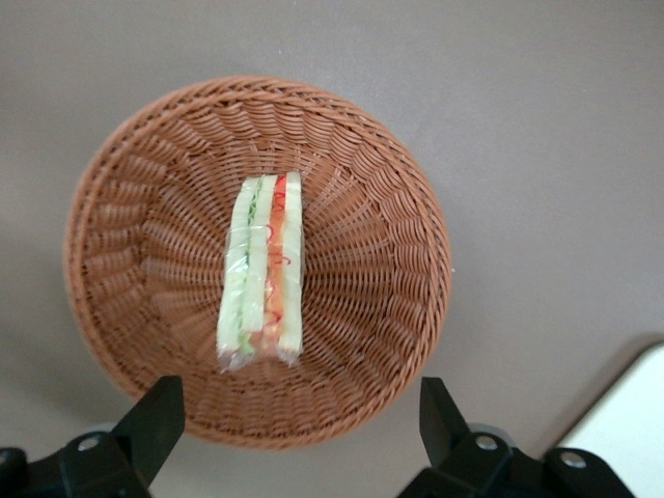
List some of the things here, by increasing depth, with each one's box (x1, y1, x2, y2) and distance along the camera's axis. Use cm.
- wrapped sandwich: [217, 172, 303, 370], 23.7 cm
- brown wicker basket: [65, 77, 450, 449], 34.1 cm

